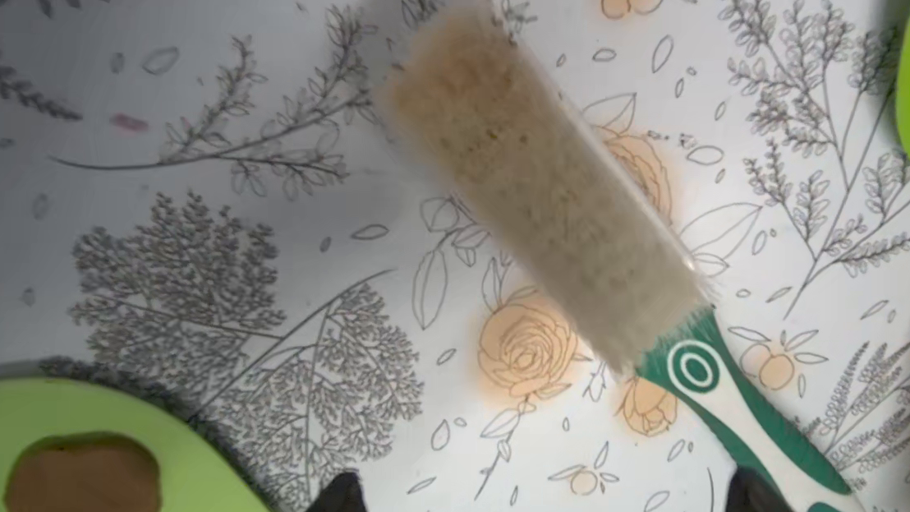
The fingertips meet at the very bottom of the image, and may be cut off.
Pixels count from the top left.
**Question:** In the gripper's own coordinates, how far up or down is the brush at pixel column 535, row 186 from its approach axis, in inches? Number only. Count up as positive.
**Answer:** 1.4

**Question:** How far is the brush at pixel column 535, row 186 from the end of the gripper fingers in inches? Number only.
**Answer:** 2.1

